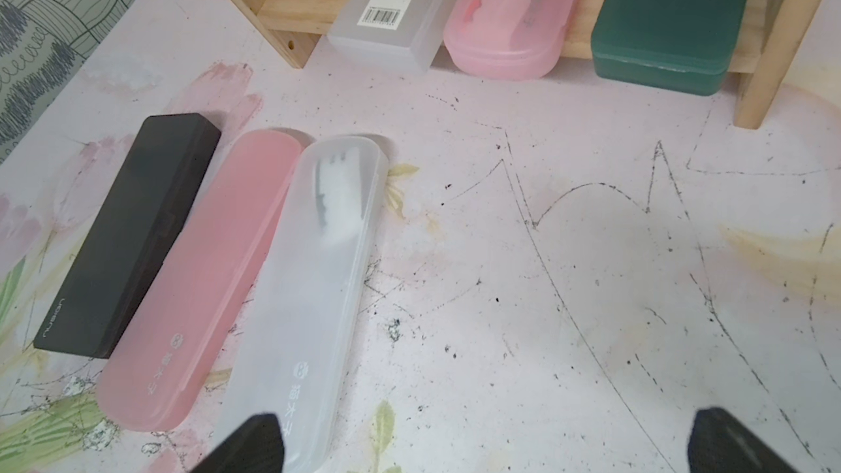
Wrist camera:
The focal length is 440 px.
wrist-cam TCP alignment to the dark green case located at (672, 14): 9.8 cm to the right and 5.9 cm up
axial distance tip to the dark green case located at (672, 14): 18.0 cm
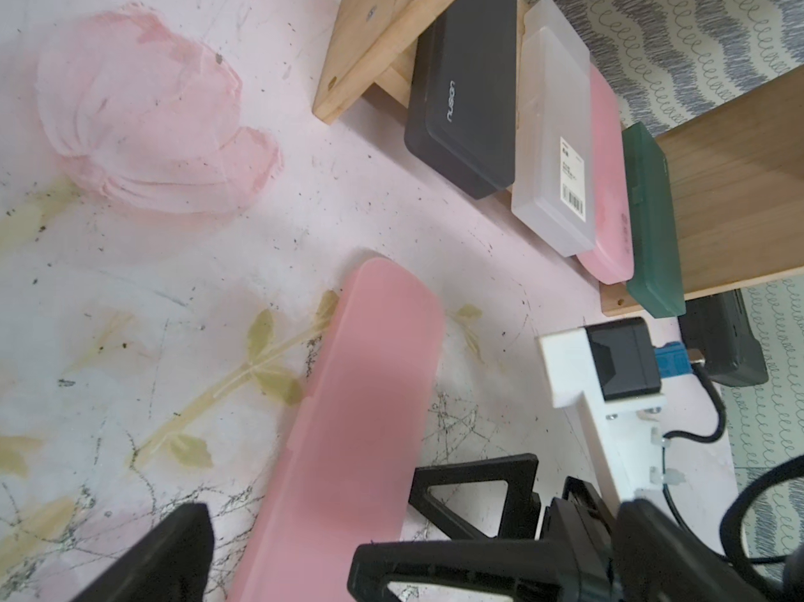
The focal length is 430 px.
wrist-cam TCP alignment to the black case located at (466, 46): 3.2 cm to the right and 9.0 cm up
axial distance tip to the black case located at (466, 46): 22.6 cm
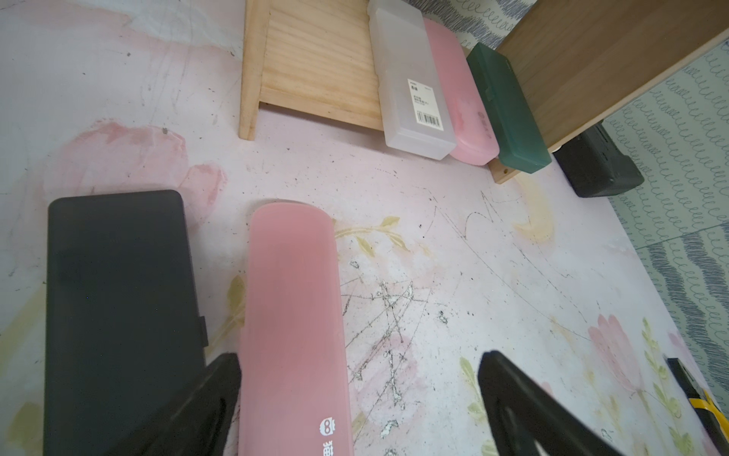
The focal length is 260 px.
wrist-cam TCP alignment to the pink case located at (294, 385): 4.5 cm to the left and 8.8 cm down
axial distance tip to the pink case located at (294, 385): 4.9 cm
